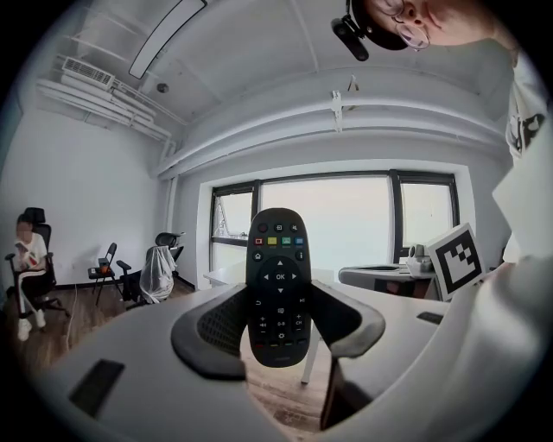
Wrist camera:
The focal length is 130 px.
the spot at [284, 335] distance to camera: 9.1 centimeters.
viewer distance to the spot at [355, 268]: 17.5 centimeters.
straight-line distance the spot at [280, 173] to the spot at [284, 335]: 154.8 centimeters.
